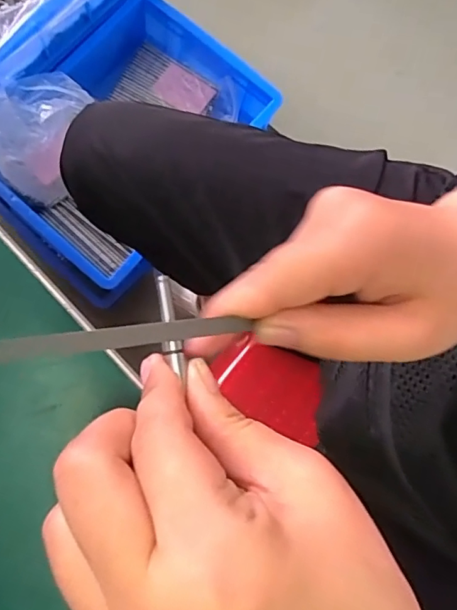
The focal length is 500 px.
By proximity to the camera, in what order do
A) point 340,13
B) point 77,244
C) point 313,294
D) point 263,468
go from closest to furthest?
point 263,468
point 313,294
point 77,244
point 340,13

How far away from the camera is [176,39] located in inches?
30.78

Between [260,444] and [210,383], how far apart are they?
2.6cm

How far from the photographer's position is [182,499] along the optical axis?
13.0 cm

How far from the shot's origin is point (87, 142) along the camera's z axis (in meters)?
0.420

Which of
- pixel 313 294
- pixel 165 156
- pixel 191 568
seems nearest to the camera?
pixel 191 568

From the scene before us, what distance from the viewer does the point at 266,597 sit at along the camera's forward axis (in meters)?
0.122

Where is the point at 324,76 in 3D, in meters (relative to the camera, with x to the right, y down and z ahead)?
(0.332, -0.796, 1.696)

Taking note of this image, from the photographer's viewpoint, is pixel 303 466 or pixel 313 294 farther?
pixel 313 294

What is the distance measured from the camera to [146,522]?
0.132 m

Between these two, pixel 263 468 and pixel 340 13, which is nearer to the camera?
pixel 263 468

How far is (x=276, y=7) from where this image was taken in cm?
154.2

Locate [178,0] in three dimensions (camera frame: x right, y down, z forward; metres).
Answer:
(-0.158, -0.962, 1.470)

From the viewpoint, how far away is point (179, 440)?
0.142 metres

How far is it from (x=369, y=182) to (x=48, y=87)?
1.348 feet

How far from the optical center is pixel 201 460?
13.9cm

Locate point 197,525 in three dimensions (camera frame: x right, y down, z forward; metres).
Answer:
(-0.008, 0.051, 0.127)

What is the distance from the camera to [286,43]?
165.7cm

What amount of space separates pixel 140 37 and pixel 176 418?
32.03 inches

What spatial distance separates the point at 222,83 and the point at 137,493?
0.775 meters

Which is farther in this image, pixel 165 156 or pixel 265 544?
pixel 165 156

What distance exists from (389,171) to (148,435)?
35.9cm

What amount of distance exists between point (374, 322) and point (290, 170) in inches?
9.72
